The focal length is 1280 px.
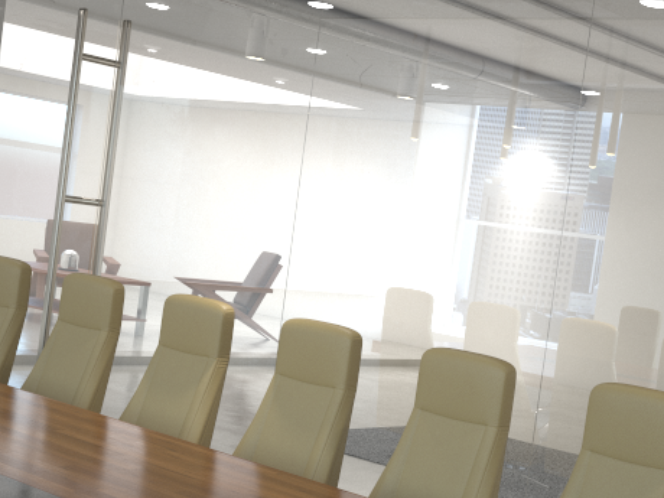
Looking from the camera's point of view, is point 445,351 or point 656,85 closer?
point 445,351

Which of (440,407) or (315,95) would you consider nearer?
(440,407)

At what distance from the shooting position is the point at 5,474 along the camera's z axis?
420 cm

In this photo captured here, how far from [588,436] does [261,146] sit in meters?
4.30

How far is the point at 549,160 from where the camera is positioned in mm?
6826

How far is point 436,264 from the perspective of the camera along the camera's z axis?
7.30 m

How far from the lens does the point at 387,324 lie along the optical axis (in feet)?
24.7

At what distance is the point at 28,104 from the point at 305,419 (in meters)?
5.57

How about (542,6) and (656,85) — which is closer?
(656,85)

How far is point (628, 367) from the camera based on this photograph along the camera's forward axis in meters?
6.39

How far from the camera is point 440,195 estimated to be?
732 cm

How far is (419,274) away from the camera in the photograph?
739 centimetres

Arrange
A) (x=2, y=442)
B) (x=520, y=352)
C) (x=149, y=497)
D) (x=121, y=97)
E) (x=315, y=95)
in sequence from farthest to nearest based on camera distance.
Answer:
(x=121, y=97)
(x=315, y=95)
(x=520, y=352)
(x=2, y=442)
(x=149, y=497)

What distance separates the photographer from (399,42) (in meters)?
7.62

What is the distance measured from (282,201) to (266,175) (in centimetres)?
23

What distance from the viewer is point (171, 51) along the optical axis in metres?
9.06

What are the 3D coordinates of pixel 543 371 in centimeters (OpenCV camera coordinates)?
(113, 65, 675)

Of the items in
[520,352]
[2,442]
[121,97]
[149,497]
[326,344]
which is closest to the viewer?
[149,497]

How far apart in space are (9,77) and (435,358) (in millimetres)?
6368

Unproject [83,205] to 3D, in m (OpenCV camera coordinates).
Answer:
(-1.81, -0.31, 9.62)

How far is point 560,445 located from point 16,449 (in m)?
3.09

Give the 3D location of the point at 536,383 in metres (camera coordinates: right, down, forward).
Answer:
(1.09, 0.72, 6.77)

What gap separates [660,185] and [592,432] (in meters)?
2.23
